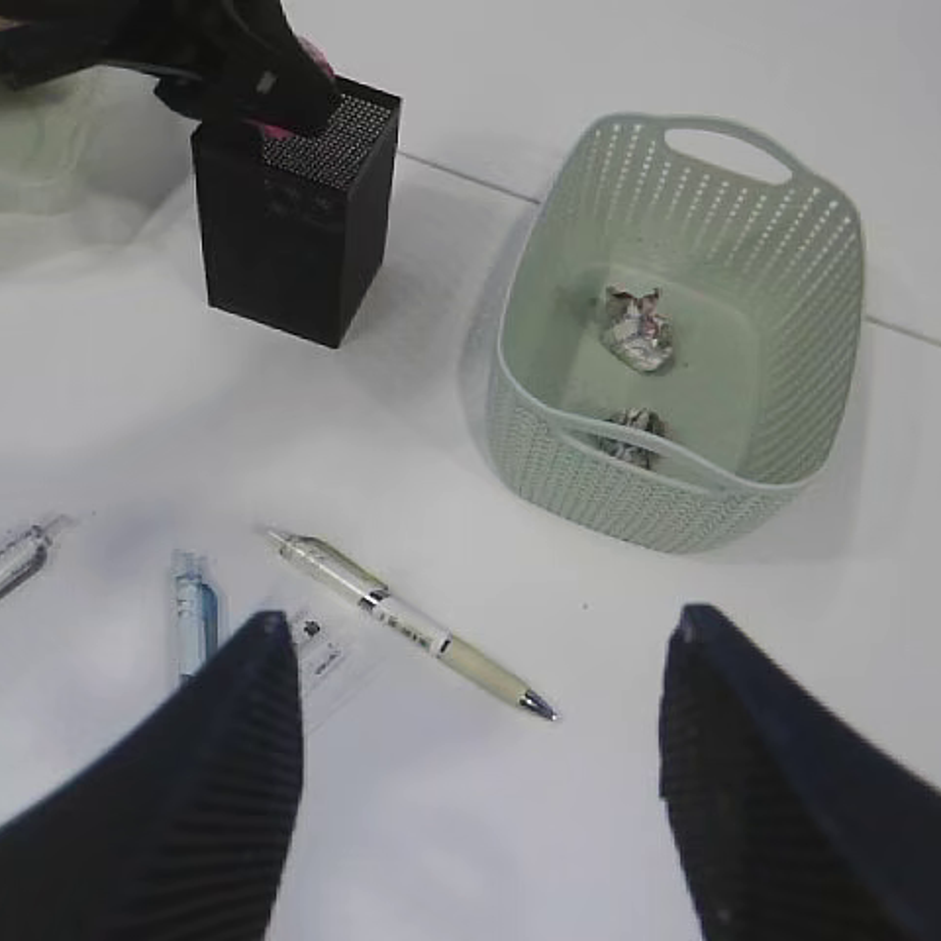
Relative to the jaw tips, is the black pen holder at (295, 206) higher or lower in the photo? higher
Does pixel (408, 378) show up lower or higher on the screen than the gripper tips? higher
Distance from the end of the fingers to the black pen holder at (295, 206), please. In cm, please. approx. 34 cm
